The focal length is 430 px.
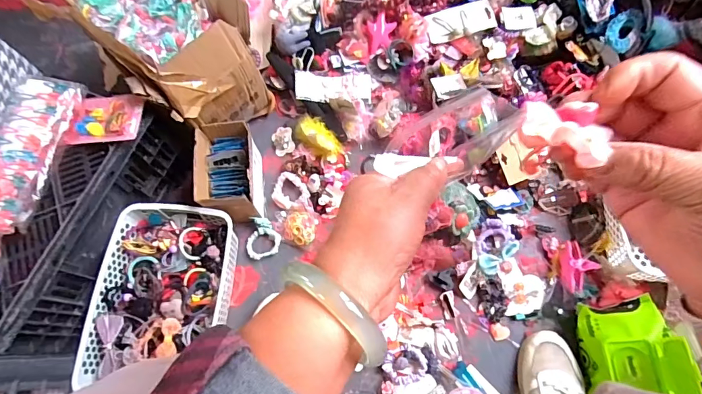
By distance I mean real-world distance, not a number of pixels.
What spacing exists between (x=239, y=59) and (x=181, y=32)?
0.102 meters

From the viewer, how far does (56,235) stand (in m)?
0.601

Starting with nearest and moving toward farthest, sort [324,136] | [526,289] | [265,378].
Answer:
[265,378], [526,289], [324,136]

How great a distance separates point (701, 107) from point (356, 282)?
180mm

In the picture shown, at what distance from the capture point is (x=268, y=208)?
0.796 metres

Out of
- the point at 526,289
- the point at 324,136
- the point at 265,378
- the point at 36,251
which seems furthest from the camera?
the point at 324,136

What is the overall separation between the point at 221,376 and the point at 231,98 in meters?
0.607

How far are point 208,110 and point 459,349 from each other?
57.5 centimetres

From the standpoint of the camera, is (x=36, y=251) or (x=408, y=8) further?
(x=408, y=8)

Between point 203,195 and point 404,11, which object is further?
point 404,11

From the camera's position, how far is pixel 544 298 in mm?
710

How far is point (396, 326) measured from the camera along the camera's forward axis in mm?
709

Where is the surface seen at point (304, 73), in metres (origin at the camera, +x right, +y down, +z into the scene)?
(-0.094, -0.248, 0.851)

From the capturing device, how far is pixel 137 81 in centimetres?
62.8

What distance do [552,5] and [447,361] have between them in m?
0.706

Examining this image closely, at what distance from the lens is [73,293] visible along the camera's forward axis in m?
0.674

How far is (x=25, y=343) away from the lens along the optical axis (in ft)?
1.963

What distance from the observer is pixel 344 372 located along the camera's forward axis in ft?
0.771

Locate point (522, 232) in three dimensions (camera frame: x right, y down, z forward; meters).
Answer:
(0.306, 0.063, 0.758)

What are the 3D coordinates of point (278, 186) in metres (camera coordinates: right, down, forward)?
(-0.137, -0.020, 0.802)

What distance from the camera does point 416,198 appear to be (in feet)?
0.803

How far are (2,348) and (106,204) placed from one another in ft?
0.743

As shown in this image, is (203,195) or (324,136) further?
(324,136)
